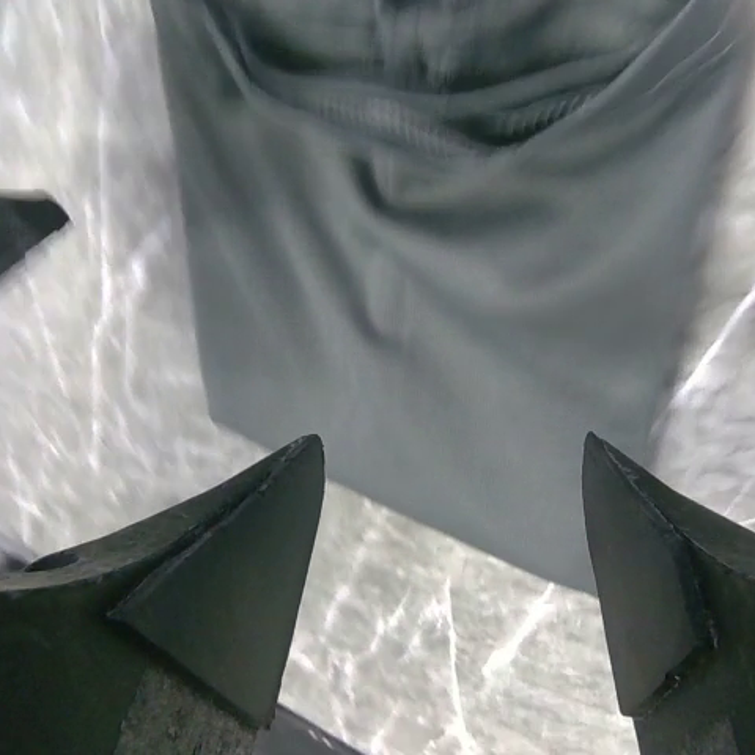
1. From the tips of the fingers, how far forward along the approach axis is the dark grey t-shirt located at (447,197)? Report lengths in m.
0.104
